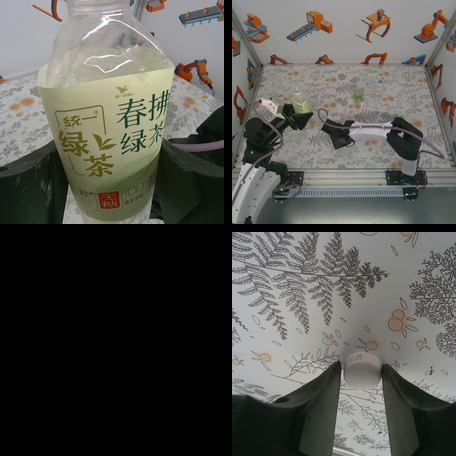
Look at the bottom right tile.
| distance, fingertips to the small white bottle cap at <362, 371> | 0.012 m. |
